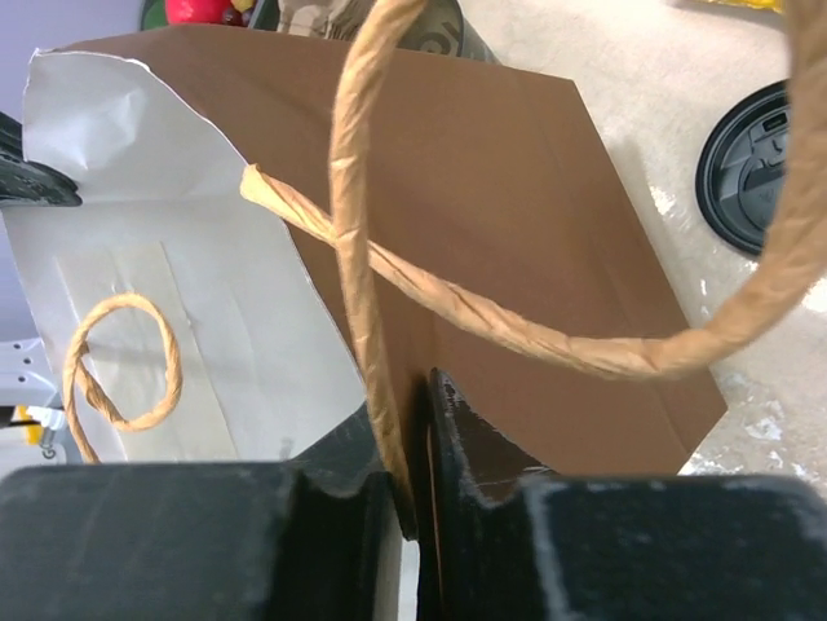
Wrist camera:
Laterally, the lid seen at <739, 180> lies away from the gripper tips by 177 millimetres right.
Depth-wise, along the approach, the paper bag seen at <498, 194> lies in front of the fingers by 90 millimetres.
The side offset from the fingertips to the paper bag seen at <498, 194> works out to 32 millimetres right.
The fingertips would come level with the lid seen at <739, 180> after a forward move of 157 millimetres.
